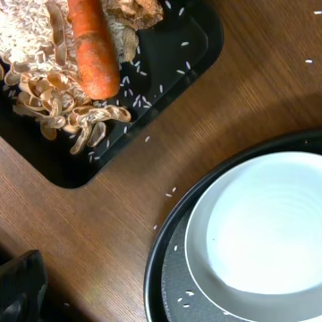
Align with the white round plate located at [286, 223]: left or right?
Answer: right
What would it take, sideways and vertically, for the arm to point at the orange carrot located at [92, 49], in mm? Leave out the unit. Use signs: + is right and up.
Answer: [-72, +52]
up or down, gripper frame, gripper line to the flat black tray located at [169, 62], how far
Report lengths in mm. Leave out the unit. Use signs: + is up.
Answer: +39
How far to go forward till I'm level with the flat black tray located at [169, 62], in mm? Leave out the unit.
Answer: 192
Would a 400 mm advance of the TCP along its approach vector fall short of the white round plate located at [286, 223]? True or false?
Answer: False
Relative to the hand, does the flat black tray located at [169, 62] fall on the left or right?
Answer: left
